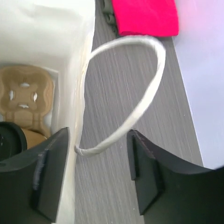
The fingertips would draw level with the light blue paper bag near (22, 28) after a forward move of 14.8 cm.
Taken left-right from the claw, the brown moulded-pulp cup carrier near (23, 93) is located 16.3 cm left.
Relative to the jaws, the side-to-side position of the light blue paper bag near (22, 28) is 10.0 cm left.
